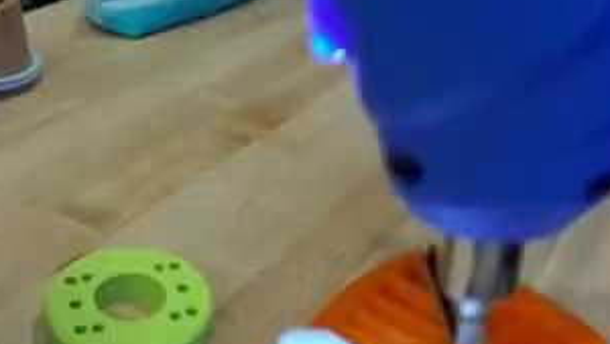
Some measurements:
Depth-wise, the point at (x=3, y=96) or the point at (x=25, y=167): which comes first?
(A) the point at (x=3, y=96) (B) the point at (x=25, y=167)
B
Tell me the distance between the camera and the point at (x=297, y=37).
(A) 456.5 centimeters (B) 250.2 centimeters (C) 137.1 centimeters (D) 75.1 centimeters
D
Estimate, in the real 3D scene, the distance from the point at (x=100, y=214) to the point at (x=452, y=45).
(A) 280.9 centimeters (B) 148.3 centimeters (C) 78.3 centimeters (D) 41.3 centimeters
D
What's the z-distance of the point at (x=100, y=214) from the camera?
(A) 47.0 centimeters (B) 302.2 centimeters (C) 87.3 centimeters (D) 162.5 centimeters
A
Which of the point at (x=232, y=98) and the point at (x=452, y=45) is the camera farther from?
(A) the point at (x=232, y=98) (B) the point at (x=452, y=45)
A
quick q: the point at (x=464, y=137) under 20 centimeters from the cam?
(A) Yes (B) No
A
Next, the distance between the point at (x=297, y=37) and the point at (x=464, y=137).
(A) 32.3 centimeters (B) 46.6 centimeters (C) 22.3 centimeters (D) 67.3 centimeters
D
